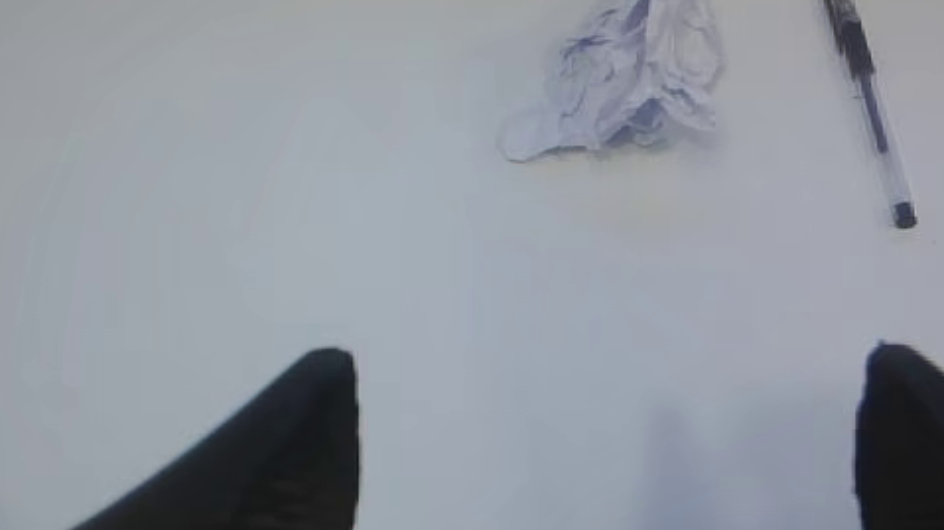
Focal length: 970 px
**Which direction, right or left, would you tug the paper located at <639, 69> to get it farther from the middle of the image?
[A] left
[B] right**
B

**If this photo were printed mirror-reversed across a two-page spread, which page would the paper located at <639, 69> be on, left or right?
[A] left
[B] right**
A

